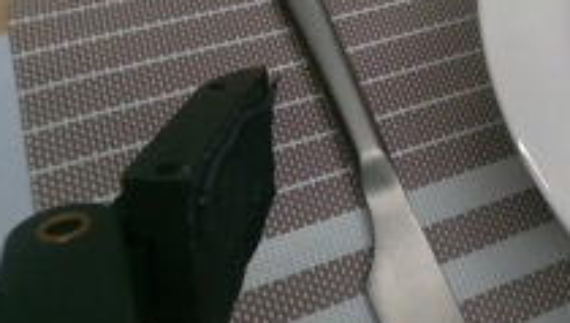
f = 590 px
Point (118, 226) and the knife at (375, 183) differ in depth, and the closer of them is point (118, 226).
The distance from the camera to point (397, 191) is 17.2 cm.
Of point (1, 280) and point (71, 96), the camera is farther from point (71, 96).
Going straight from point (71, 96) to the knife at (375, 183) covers 9.3 cm.
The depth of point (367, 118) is 17.9 cm.
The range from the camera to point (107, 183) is 17.6 cm.
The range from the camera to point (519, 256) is 16.6 cm.
